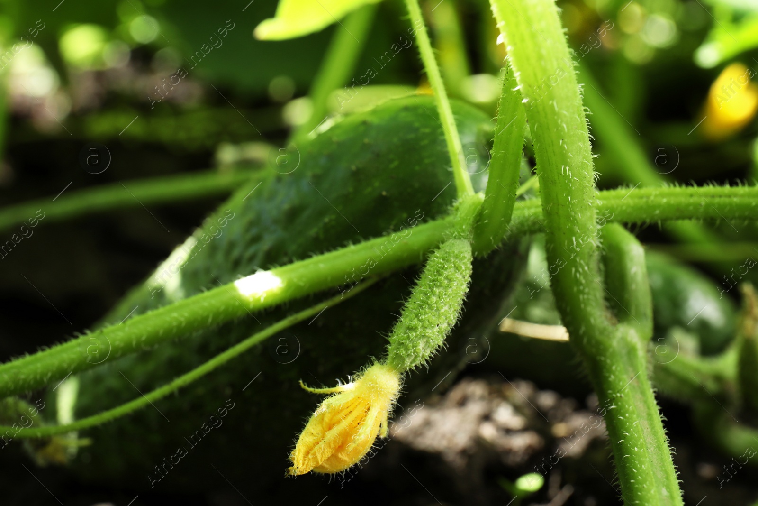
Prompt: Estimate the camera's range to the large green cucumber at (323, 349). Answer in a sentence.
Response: The distance between the lens and the large green cucumber at (323, 349) is 22.1 cm.

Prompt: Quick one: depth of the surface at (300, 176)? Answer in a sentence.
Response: Along the camera's viewing axis, the surface at (300, 176) is 22.9 cm out.

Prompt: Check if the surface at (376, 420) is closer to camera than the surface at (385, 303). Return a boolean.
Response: True

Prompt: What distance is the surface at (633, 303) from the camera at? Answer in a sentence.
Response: The distance between the lens and the surface at (633, 303) is 19.4 cm.

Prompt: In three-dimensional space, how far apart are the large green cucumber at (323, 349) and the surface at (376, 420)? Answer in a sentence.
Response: The vector from the large green cucumber at (323, 349) to the surface at (376, 420) has a length of 5.1 cm.

